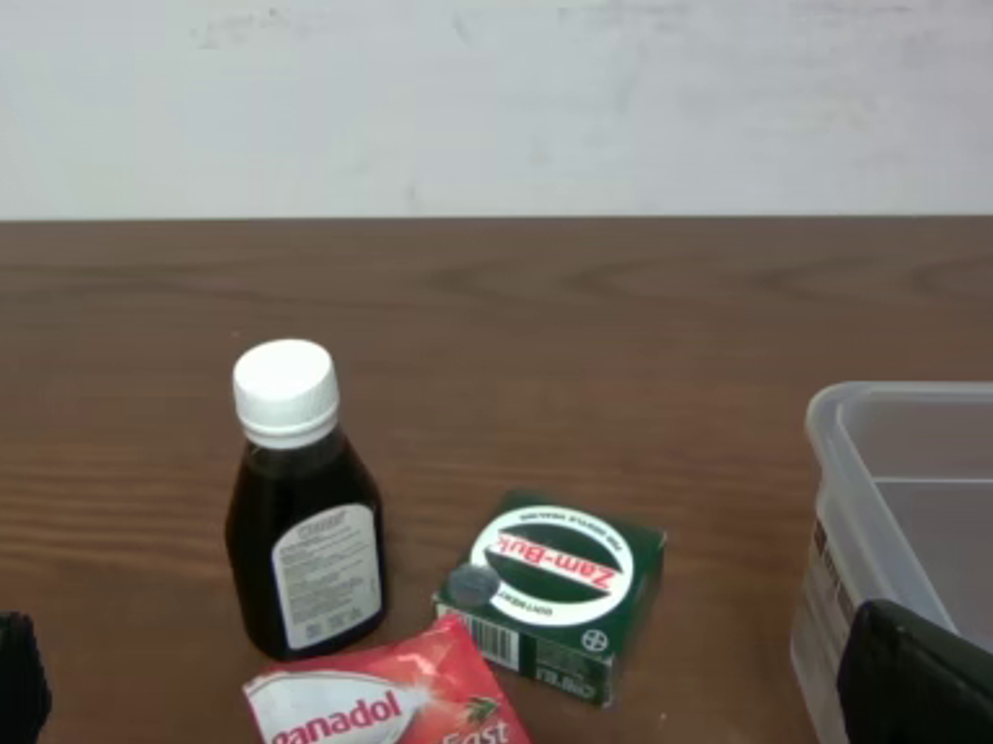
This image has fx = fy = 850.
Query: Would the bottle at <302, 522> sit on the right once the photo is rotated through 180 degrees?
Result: yes
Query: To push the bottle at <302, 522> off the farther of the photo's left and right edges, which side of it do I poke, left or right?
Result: left
